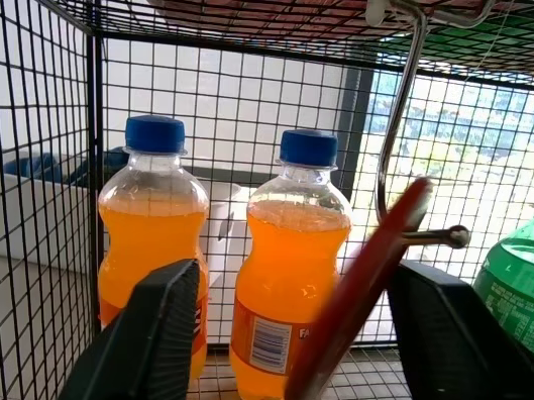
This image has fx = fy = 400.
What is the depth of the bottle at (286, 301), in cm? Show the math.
True size ≈ 15.1 cm
Edge pixels: (272, 397), (312, 131)
Size in the image = √((312 − 272)² + (397 − 131)²) = 269 px
Depth = focal length × true size ÷ size in the image = 400 × 15.1 ÷ 269 = 22.5 cm
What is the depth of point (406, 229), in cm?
7.7
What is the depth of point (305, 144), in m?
0.204
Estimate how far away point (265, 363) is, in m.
0.226
